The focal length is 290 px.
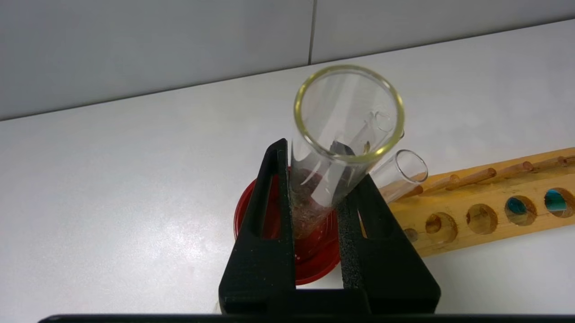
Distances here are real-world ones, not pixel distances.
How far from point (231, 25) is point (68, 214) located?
256mm

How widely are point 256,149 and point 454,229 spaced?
197mm

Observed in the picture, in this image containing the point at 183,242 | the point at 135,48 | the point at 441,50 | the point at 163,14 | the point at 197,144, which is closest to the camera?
the point at 163,14

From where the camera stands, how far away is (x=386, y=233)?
0.281ft

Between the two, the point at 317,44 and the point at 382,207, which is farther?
the point at 317,44

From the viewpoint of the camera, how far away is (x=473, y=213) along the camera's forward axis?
209 millimetres

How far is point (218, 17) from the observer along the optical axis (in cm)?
25.1

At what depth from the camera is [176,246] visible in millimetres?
289

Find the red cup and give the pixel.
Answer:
(309, 264)

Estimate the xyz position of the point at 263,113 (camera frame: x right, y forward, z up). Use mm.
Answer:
(-23, 326, 52)

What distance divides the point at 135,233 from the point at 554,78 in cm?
49.0

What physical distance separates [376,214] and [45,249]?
34.6 centimetres

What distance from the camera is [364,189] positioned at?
0.101m

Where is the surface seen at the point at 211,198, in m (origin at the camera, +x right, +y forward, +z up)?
(-0.076, 0.302, -0.040)

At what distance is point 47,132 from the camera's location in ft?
1.075

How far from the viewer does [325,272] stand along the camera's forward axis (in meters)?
0.180

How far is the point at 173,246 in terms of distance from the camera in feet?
0.948

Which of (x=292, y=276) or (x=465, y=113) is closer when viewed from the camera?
(x=292, y=276)
